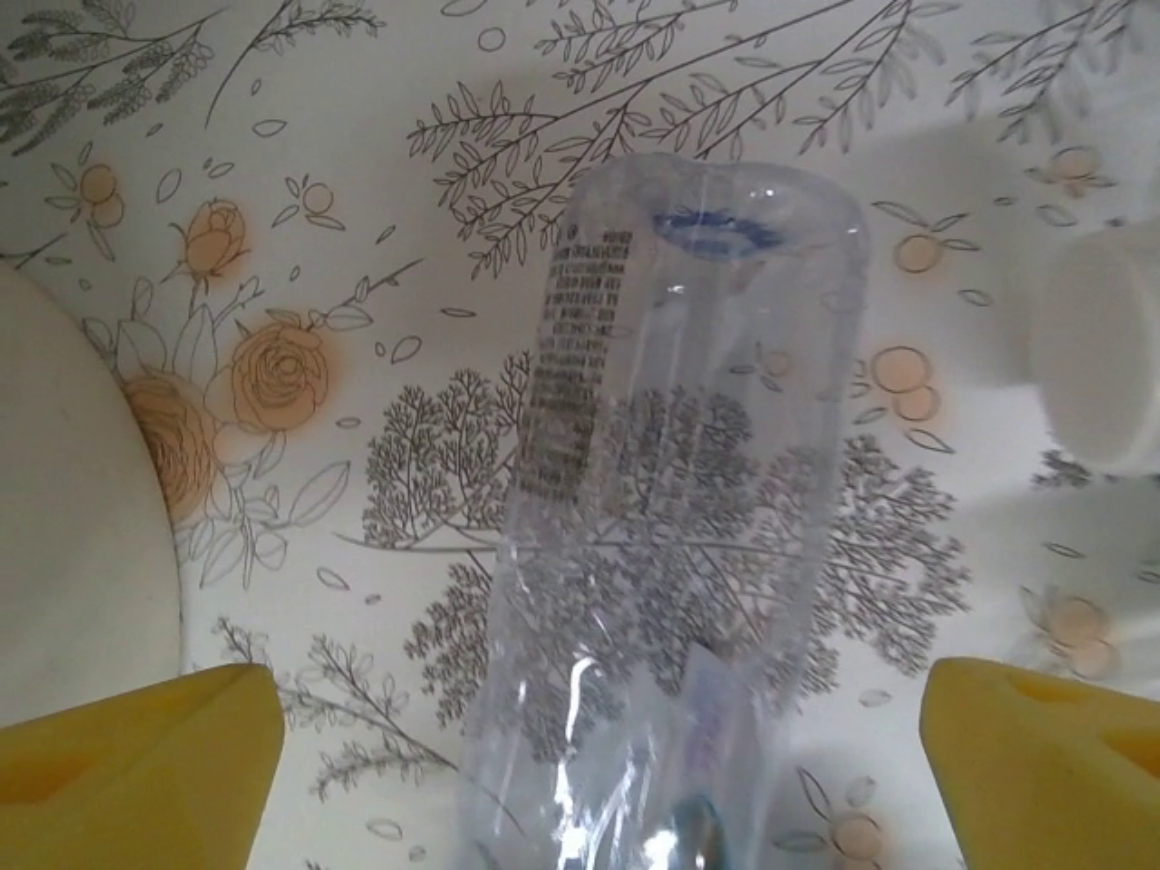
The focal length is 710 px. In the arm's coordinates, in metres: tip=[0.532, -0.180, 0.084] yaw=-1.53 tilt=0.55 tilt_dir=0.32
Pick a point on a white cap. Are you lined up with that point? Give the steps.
White cap: pixel (1097, 307)
Where the gripper would land: (645, 614)
Gap right in the image ~ 0.074 m
Gap up in the image ~ 0.054 m
Image right, in the arm's axes = (cos(yaw), sin(yaw)) = (cos(-1.53), sin(-1.53)) = (0.041, -0.999)
Image up, in the arm's axes = (-sin(yaw), cos(yaw)) = (0.999, 0.041)
Move = gap right * image right + gap up * image up = 0.074 * (0.041, -0.999) + 0.054 * (0.999, 0.041) = (0.057, -0.072) m
Target = tip + move = (0.532, -0.180) + (0.057, -0.072) = (0.589, -0.252) m
Distance to move = sqrt(0.057**2 + (-0.072)**2) = 0.092 m
Lined up (within 0.02 m)? 0.092 >= 0.02, so no
